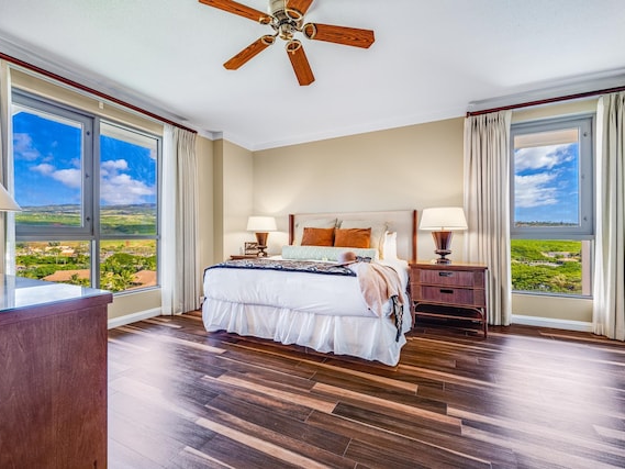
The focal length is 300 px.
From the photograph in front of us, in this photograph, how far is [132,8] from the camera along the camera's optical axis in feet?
6.51

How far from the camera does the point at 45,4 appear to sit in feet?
6.32

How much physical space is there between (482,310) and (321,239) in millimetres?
1930

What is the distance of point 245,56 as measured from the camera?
7.41 ft

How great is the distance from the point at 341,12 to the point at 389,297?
208 cm

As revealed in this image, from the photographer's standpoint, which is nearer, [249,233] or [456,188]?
[456,188]

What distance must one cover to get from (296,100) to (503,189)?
8.23 feet

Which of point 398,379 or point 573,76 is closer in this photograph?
point 398,379

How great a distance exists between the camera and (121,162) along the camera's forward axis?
3502 mm

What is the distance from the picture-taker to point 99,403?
3.27 ft

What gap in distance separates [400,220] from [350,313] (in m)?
1.93

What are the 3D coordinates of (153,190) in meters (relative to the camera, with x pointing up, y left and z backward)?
(0.57, 2.07, -3.85)

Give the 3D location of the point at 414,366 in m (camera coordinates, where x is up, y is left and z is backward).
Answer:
(-1.01, -0.78, -2.35)

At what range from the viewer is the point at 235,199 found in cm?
463

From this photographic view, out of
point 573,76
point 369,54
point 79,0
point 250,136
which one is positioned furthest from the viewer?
point 250,136

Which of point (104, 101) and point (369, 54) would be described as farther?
point (104, 101)

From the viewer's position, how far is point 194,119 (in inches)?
155

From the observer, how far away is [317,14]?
2119 millimetres

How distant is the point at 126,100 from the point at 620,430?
470cm

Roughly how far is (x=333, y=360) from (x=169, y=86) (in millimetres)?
3084

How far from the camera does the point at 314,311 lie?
2.52 metres

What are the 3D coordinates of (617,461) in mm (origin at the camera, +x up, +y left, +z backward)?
(-1017, -1361, -1416)

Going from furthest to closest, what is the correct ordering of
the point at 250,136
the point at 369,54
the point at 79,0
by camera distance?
the point at 250,136 > the point at 369,54 > the point at 79,0
